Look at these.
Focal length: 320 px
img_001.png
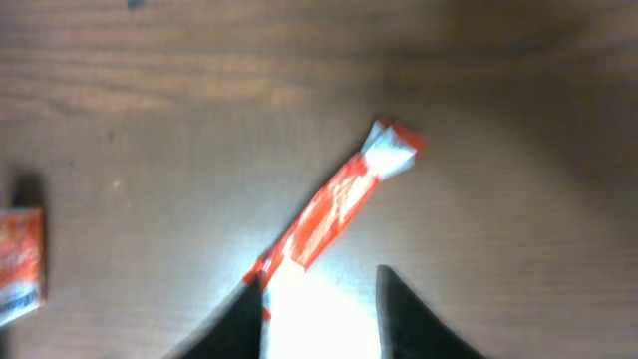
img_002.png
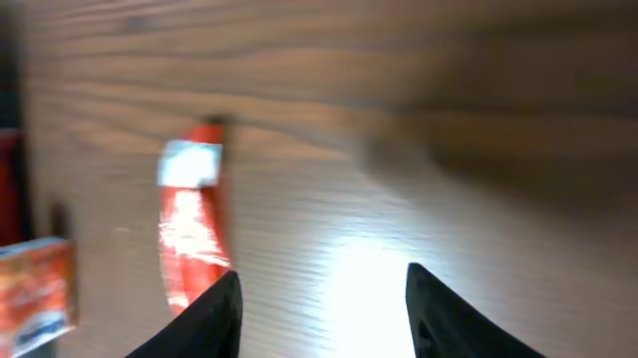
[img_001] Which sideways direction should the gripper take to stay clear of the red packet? right
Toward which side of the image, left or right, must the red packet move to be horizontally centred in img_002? right
